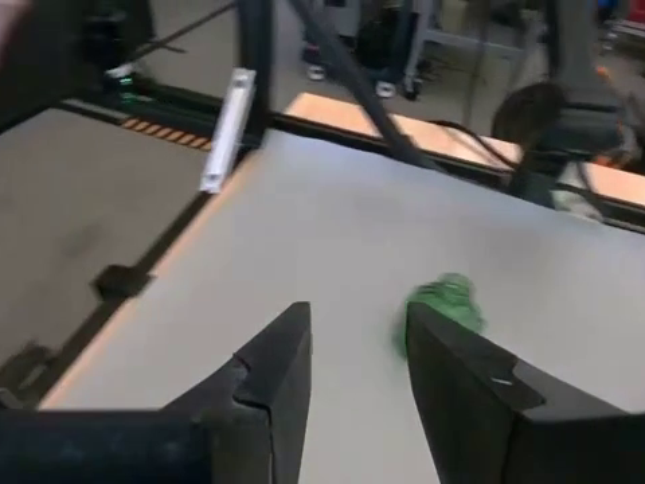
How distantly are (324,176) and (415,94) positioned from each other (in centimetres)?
225.5

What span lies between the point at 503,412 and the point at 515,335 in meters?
0.377

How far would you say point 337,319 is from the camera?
0.397 m

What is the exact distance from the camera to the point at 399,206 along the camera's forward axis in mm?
512

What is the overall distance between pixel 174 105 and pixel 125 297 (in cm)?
34.3

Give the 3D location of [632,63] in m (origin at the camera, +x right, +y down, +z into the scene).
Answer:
(2.267, -1.303, 3.149)

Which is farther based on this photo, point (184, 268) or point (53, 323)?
point (53, 323)

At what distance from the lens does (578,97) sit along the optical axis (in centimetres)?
44.0

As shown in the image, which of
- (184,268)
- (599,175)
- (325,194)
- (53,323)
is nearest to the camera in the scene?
(184,268)

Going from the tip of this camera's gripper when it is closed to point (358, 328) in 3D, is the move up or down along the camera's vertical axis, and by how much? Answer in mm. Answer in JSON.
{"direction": "down", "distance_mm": 59}

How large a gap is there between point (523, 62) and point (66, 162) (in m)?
2.329

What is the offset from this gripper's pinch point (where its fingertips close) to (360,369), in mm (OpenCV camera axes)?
(22, 88, 255)

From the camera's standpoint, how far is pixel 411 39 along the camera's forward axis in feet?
7.909

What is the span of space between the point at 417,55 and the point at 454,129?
1.994 m

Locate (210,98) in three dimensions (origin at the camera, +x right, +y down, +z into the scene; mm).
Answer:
(-163, -208, 629)

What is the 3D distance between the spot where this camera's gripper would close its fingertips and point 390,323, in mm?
299

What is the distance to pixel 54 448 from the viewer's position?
3.4 cm

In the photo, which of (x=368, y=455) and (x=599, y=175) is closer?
(x=368, y=455)

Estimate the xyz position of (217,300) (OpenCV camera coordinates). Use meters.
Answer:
(-0.097, 0.054, 0.398)

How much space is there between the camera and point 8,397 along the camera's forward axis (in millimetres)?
291

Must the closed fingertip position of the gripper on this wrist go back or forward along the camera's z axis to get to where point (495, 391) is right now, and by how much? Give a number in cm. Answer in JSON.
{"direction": "back", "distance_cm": 4.6}

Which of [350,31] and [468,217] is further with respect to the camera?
[350,31]

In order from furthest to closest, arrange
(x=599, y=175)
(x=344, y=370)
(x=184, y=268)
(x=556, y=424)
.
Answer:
(x=599, y=175) → (x=184, y=268) → (x=344, y=370) → (x=556, y=424)

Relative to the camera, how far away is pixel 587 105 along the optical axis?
0.438m

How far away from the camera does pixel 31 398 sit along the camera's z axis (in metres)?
0.314

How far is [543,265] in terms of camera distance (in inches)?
18.27

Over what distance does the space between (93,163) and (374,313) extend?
181.1 cm
